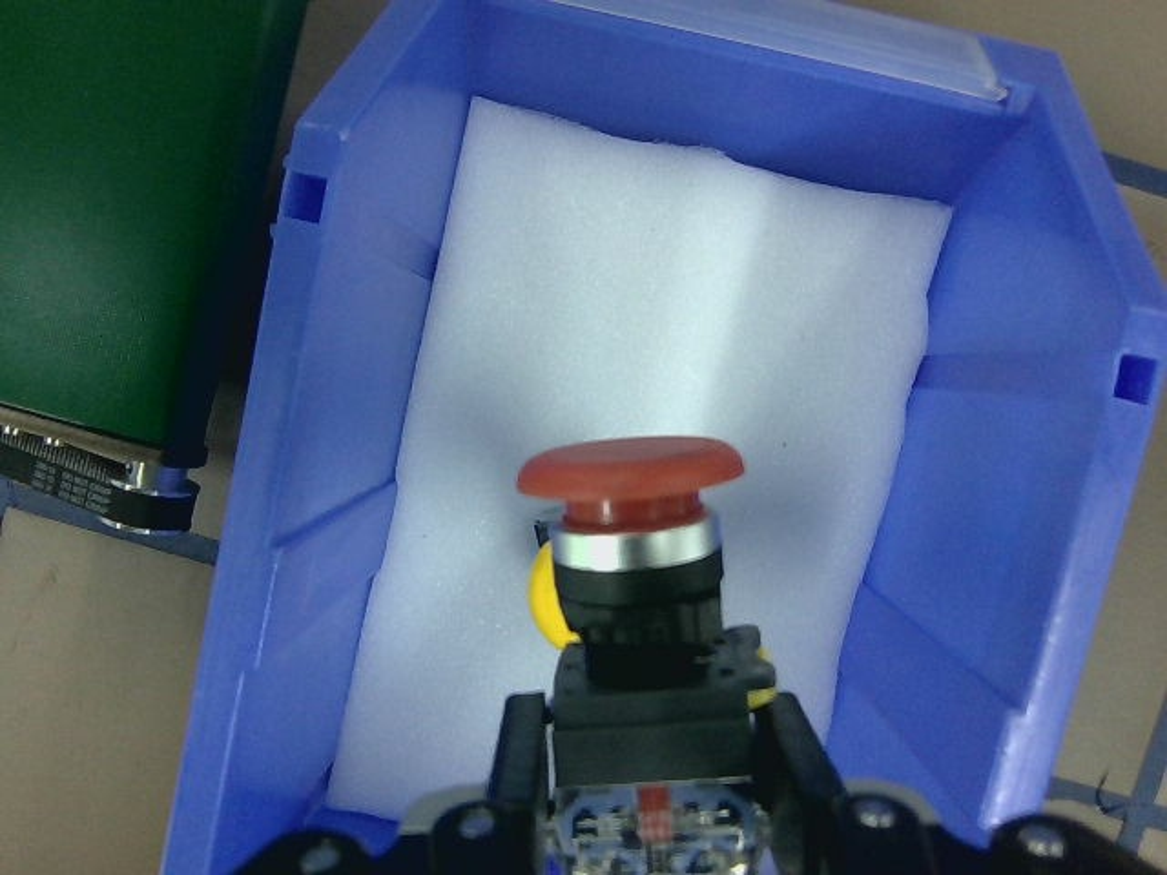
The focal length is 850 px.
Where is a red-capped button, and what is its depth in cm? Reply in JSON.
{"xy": [629, 483], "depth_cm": 14.6}
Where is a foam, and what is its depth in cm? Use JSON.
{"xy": [629, 287], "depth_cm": 28.1}
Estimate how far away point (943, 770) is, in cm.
21.0
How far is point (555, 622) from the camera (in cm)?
24.1
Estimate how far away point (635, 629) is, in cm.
14.7
